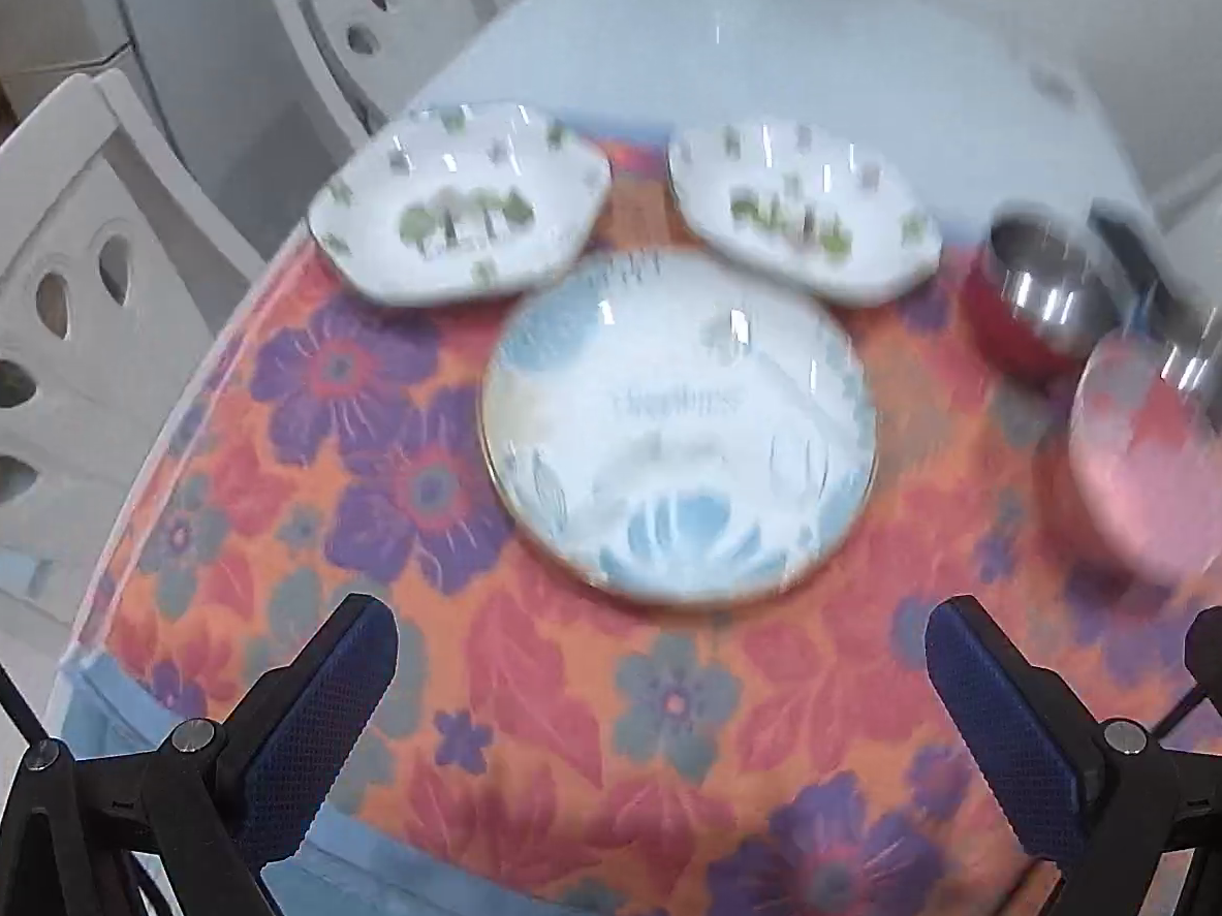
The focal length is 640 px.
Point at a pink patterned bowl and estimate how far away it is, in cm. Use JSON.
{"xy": [1142, 481], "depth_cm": 33.5}
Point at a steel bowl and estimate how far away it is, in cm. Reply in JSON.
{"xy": [1028, 323], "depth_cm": 33.1}
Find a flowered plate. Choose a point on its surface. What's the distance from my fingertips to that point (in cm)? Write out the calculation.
Where the fingertips would meet: pixel (656, 585), depth ≈ 13.1 cm
Flowered plate: pixel (678, 421), depth ≈ 33.2 cm
Forward = object depth - fingertip depth = 33.2 - 13.1 = 20.1 cm
Right of the fingertips ≈ 1.1 cm
Down from the fingertips ≈ -3.4 cm
Total distance = √(forward² + right² + down²) = √(20.1² + 1.1² + (-3.4)²) = 20.4 cm
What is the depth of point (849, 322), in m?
0.387
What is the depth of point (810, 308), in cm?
35.2
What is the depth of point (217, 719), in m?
0.225
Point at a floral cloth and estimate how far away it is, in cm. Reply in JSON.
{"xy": [764, 776], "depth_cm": 25.1}
